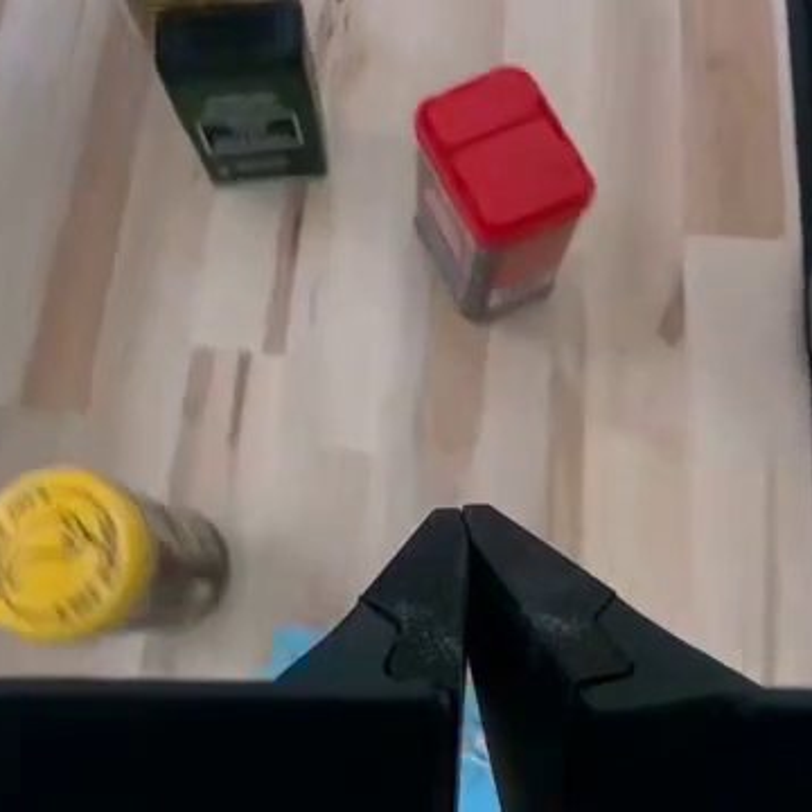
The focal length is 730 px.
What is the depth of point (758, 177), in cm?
34.1
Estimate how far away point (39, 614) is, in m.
0.186
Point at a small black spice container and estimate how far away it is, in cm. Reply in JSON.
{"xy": [233, 53], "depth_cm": 27.7}
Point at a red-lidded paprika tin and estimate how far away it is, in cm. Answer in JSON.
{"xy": [508, 188], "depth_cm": 25.5}
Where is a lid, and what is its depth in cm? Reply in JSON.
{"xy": [62, 551], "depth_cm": 18.9}
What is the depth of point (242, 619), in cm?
30.1
